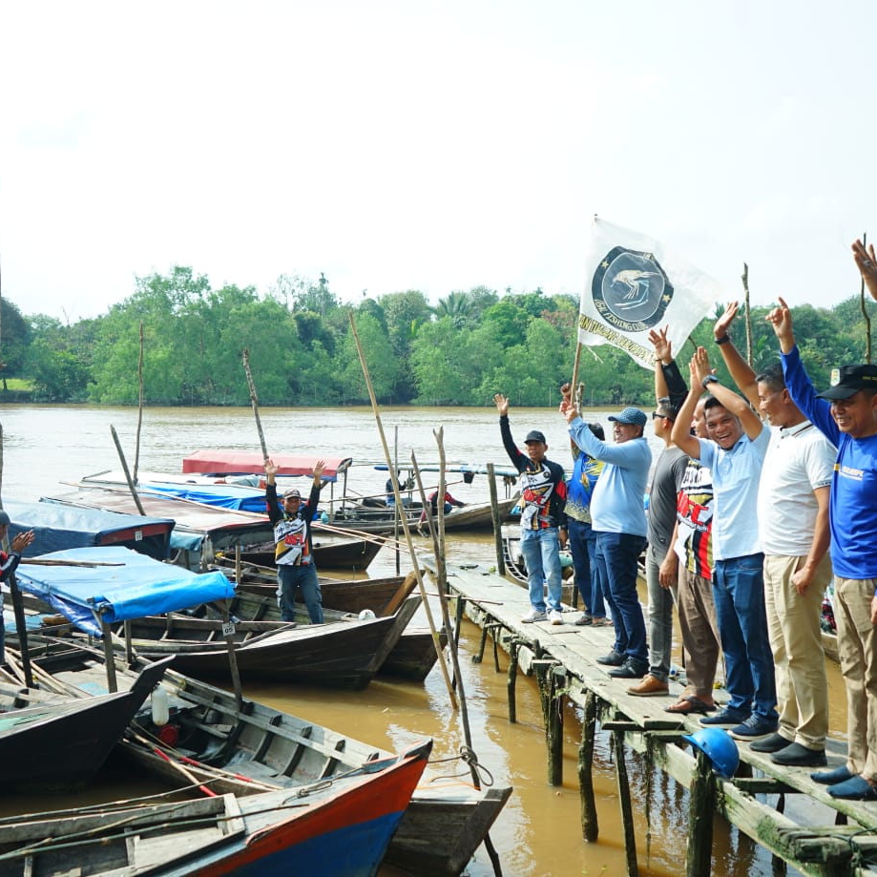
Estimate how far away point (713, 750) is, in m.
5.117
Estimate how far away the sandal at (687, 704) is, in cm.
625.4
